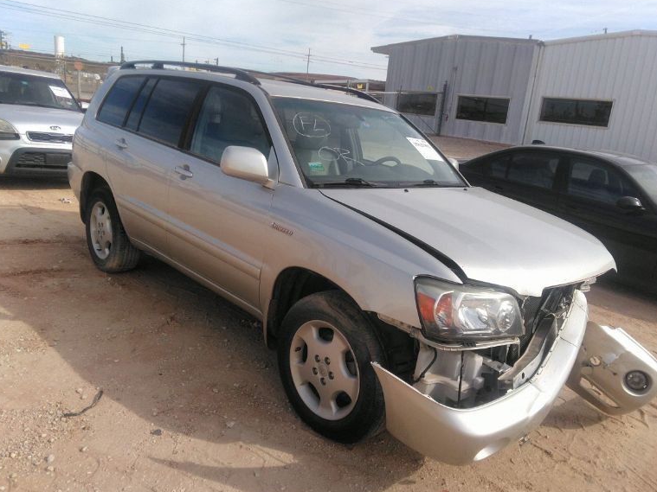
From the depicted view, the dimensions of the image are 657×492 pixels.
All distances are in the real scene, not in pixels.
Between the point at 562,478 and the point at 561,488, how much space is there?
84 millimetres

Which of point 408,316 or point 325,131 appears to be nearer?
point 408,316

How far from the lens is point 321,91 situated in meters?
3.94

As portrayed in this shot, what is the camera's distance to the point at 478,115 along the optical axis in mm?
22836

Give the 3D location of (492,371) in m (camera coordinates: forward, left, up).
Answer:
(2.36, -0.74, -0.56)

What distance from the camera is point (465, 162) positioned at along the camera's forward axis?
7.68 metres

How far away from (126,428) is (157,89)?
2.74m

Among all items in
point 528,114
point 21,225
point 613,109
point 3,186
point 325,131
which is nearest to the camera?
point 325,131

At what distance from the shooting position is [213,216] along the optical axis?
3468 millimetres

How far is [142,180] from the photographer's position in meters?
4.16

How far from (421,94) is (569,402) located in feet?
77.8

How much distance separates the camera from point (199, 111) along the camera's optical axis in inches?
151

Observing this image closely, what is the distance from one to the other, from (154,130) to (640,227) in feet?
16.0

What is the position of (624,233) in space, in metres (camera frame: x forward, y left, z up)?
(5.59, -3.17, 0.13)

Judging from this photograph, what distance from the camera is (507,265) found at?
2.40 m

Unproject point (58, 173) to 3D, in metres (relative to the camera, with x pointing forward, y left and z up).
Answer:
(8.29, 4.16, 1.12)

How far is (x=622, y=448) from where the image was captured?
3.04 m

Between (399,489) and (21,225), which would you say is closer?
(399,489)

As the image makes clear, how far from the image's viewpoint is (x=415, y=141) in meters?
4.06

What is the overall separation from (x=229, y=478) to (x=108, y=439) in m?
0.70

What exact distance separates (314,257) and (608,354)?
1.82 metres

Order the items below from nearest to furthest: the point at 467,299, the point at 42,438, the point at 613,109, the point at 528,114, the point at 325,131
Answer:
the point at 467,299 → the point at 42,438 → the point at 325,131 → the point at 613,109 → the point at 528,114

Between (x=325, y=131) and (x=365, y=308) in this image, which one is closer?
(x=365, y=308)
